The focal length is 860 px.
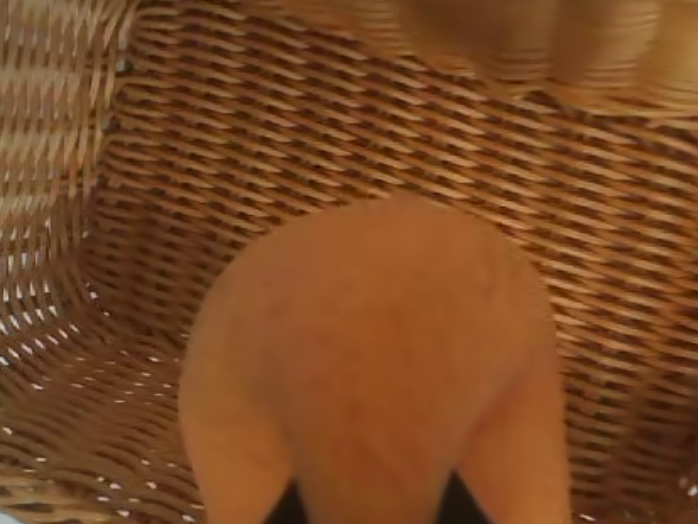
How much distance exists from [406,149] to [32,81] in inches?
4.92

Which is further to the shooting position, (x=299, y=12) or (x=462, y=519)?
(x=299, y=12)

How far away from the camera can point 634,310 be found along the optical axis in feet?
0.882

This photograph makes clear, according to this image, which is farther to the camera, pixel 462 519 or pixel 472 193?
pixel 472 193

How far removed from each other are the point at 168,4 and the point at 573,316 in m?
0.174

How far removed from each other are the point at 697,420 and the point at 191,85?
0.653 ft

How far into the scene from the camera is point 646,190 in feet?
0.871

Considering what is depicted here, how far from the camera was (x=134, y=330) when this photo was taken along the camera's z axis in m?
0.317

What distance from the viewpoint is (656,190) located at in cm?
26.5

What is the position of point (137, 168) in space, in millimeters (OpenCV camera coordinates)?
(-75, -33, 313)

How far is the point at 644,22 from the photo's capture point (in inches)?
8.15

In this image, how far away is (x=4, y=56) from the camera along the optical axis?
279 mm

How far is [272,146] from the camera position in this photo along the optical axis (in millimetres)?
299

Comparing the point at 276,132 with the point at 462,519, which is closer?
the point at 462,519

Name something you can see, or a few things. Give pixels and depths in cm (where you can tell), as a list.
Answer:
- orange (367,365)
- basket floor (335,127): 29.4 cm

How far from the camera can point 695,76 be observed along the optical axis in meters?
0.229

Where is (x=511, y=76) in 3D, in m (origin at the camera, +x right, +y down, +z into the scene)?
(0.049, -0.056, 0.264)

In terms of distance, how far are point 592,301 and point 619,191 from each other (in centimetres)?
3.5
